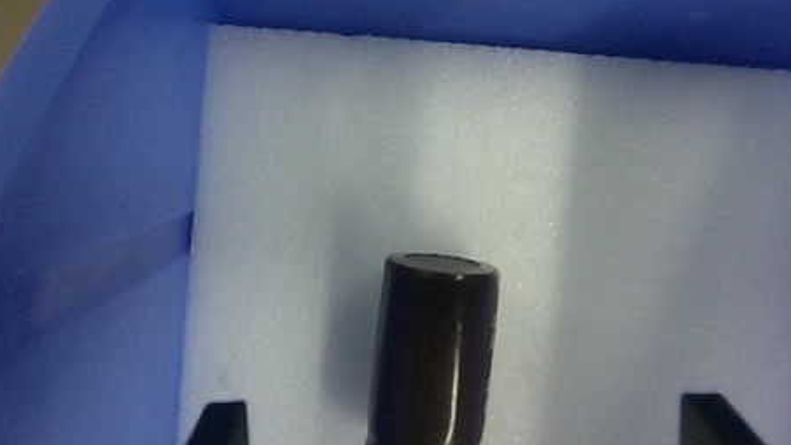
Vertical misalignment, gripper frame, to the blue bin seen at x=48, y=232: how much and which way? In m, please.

up: 0.040

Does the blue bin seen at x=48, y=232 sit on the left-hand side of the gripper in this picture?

yes

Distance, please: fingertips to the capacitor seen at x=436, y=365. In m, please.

0.032

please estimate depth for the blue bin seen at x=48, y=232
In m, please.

0.148

